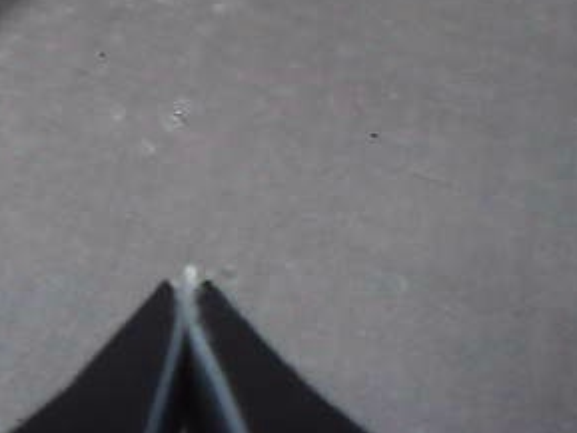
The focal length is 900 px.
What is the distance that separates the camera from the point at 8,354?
0.539m

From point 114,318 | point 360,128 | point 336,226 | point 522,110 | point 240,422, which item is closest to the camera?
point 240,422

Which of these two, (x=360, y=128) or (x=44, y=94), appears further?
(x=360, y=128)

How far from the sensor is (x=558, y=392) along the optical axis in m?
0.613

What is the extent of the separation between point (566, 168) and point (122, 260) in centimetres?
35.9

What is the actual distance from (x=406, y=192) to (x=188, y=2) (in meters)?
0.247

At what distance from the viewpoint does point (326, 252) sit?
2.082 ft

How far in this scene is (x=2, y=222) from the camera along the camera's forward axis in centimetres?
58.8

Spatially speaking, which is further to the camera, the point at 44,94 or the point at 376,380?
the point at 44,94

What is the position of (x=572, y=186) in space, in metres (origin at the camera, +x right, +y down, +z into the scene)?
(0.215, -0.025, 0.721)

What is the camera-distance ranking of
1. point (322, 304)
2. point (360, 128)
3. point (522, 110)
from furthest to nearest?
point (522, 110) → point (360, 128) → point (322, 304)

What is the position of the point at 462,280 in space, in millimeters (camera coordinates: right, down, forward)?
(119, 43, 647)

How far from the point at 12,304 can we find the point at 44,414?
49.1 cm

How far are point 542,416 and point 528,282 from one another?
9.8cm

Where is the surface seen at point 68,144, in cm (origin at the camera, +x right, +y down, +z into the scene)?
(-15.8, -5.1, 63.7)

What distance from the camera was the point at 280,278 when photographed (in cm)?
61.4

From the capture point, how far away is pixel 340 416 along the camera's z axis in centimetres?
9.3

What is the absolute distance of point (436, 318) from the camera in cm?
62.4

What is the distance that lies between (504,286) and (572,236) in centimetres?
7.7

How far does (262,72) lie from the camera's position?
2.369ft

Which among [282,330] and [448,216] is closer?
[282,330]

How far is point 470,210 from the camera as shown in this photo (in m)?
0.685

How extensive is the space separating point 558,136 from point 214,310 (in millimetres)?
674
